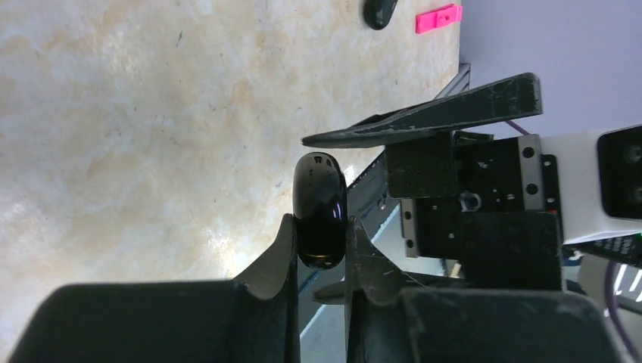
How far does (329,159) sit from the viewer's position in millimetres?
140

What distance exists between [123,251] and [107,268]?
0.013 m

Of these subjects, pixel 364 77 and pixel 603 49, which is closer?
pixel 364 77

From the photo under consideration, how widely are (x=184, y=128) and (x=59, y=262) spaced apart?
112 mm

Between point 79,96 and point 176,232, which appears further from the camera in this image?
point 176,232

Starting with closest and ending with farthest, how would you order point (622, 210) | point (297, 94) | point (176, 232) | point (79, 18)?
point (622, 210), point (79, 18), point (176, 232), point (297, 94)

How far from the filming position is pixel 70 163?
185 millimetres

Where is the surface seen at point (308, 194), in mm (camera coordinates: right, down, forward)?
(-7, 5, 127)

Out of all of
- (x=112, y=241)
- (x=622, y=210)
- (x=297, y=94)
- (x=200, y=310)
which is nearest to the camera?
(x=200, y=310)

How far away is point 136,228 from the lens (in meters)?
0.224

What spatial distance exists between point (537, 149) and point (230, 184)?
223mm

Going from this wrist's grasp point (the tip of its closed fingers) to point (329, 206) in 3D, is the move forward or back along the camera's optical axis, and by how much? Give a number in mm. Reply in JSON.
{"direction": "back", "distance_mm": 23}

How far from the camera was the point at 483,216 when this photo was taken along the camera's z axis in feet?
0.611

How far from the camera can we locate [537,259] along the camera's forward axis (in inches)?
6.64

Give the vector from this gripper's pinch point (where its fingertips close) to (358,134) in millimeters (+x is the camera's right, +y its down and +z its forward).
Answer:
(17, -44, 26)

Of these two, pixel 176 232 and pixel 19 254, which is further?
pixel 176 232

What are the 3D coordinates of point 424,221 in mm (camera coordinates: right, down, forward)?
(68, 28, 228)

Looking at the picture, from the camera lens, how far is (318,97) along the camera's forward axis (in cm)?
34.9

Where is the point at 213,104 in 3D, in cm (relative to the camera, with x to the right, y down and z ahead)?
(-8.7, -5.9, 25.0)

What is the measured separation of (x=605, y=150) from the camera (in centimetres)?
16.0

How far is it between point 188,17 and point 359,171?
28.5 centimetres

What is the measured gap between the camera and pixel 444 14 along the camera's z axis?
21.21 inches

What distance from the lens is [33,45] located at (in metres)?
0.163

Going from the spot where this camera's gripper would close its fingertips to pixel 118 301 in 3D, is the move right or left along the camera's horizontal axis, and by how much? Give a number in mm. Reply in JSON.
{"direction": "left", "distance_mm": 21}

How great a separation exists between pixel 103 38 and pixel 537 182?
0.255m

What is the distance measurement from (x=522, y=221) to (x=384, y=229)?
1.257 feet

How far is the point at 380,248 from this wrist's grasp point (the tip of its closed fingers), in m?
0.424
